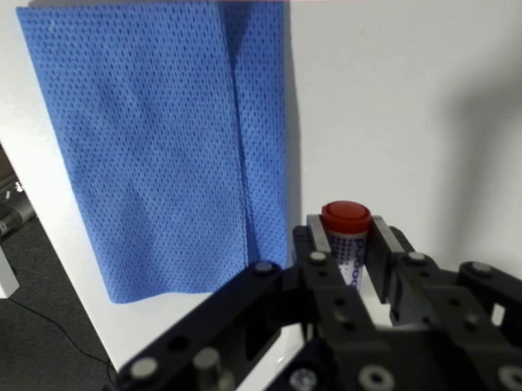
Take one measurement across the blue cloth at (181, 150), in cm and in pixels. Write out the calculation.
Actual size ≈ 13.1 cm
Endpoints: (62, 155), (284, 146)
Apparent size = √((284 − 62)² + (155 − 146)²) = 222 px
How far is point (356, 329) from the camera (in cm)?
9.1
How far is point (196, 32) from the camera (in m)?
0.192
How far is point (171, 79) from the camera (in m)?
0.209
